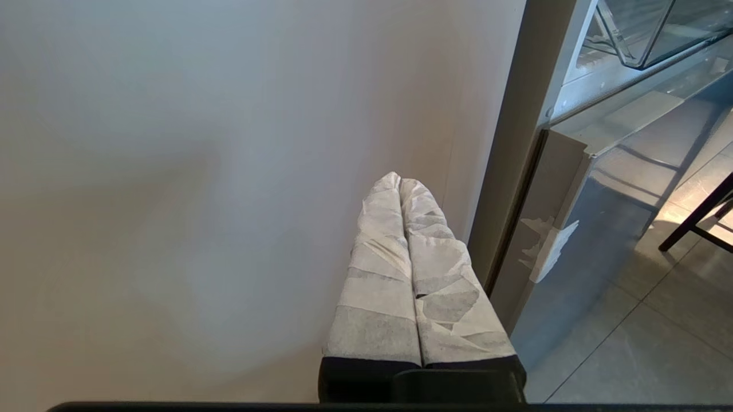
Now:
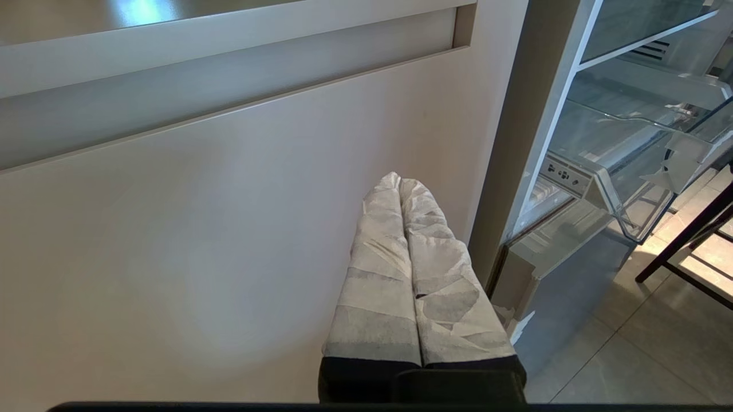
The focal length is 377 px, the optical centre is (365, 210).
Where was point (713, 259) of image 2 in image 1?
out of view
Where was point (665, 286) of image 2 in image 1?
[691, 255]
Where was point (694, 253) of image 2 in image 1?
[721, 222]
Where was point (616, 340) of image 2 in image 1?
[641, 309]
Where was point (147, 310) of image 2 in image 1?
out of view
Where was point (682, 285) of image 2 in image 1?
[711, 254]
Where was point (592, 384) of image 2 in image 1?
[617, 356]
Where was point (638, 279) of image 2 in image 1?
[661, 248]
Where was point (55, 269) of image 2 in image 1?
out of view
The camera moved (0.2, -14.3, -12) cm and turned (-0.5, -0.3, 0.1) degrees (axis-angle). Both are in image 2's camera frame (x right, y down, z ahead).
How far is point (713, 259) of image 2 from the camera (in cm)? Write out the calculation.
Match in image 1: out of view, so can't triangulate
Depth by eye ≈ 145.0 cm
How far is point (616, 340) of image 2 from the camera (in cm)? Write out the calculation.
Match in image 1: (641, 309)
Lens distortion: small
Without the rotation = (641, 309) rotated by (0.5, 0.3, -0.1) degrees = (644, 305)
Parallax in y = 305 - 340 = -35 px
Pixels from centre = 305 - 210 = 95 px
Depth = (focal length · move down - pixels from centre · move ahead) / parallax = (377 · (-14.3) - 95 · (-12)) / (-35) = (-5391.1 - (-1140)) / (-35) = -4251.1 / (-35) = 121.5 cm
